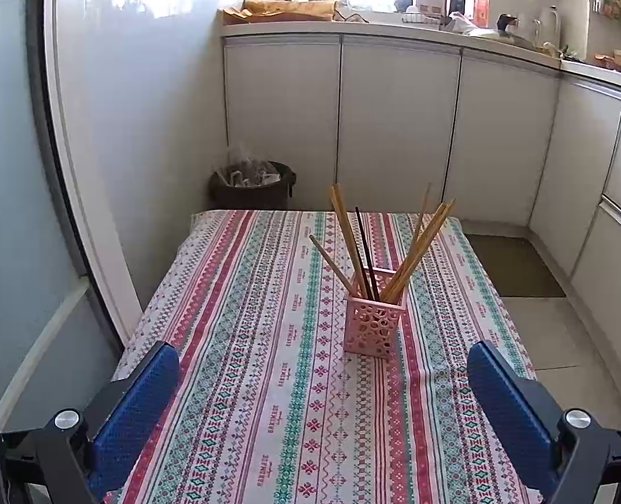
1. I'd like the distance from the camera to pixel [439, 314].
54.0 centimeters.
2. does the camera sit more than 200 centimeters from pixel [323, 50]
Nope.
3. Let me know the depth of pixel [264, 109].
114.7 centimeters.
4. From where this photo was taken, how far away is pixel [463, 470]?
31.4 centimeters.
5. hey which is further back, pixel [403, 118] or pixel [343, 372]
Pixel [403, 118].
